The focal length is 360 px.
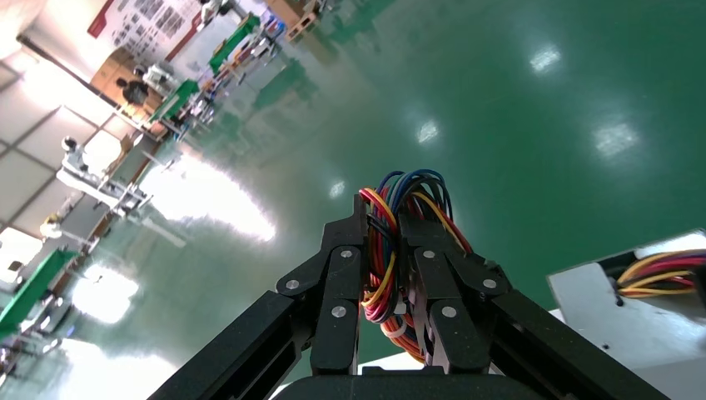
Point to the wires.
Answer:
(407, 187)

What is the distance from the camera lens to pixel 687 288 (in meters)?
0.19
